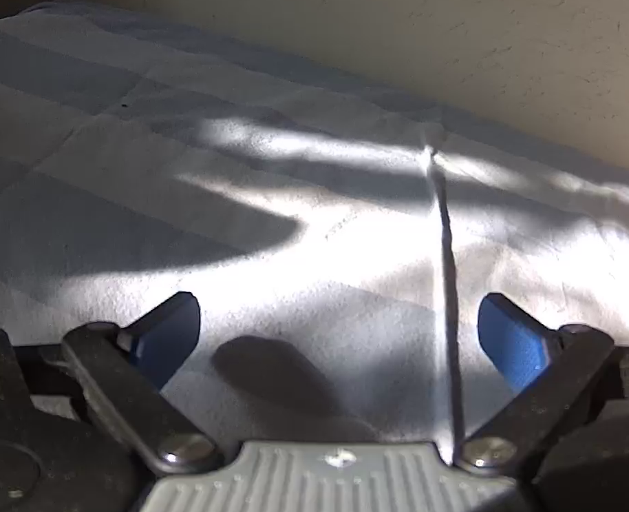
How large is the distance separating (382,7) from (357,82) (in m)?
0.062

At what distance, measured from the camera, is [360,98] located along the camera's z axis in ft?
1.133

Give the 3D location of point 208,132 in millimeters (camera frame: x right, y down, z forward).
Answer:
(-58, -66, 270)

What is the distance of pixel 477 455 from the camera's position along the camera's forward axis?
0.214ft

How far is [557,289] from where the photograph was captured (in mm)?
227

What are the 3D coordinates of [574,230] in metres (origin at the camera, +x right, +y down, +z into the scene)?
(0.151, -0.011, 0.272)

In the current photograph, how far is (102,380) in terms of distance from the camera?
8.1 centimetres

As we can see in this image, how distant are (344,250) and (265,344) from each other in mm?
63

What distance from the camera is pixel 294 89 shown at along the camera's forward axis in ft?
1.091

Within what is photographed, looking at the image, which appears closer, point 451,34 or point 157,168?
point 157,168

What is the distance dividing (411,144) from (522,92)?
0.437ft

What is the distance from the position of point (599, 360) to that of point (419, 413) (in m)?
0.091

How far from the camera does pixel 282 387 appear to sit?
0.538 feet

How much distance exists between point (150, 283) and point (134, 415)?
0.116 metres

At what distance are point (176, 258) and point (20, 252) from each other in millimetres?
64

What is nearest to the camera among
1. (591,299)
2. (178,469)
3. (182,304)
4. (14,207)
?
(178,469)

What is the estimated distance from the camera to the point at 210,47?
1.195ft

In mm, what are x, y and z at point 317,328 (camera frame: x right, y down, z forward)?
(1, 26, 185)

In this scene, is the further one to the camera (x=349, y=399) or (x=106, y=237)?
(x=106, y=237)

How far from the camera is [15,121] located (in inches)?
9.43

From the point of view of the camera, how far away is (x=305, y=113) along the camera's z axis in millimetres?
310

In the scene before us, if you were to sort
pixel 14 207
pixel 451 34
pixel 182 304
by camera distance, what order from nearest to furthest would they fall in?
1. pixel 182 304
2. pixel 14 207
3. pixel 451 34

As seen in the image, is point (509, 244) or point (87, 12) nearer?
point (509, 244)
